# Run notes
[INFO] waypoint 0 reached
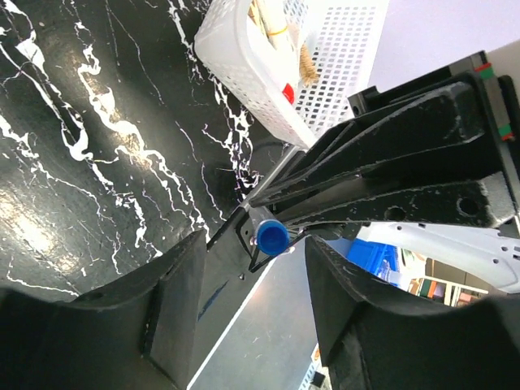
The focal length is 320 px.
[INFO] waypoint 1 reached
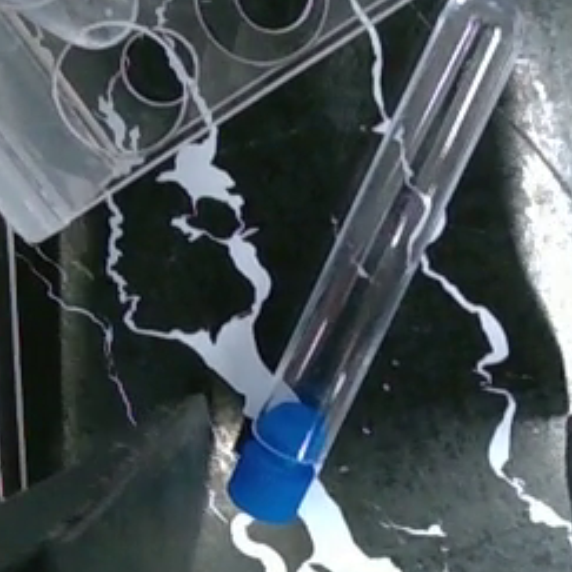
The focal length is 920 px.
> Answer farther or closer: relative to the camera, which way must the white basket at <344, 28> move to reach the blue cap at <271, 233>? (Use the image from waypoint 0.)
closer
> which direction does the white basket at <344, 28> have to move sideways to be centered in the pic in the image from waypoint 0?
left
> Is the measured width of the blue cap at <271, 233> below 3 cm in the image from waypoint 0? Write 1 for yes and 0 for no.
1
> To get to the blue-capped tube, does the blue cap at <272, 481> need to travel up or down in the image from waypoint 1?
up
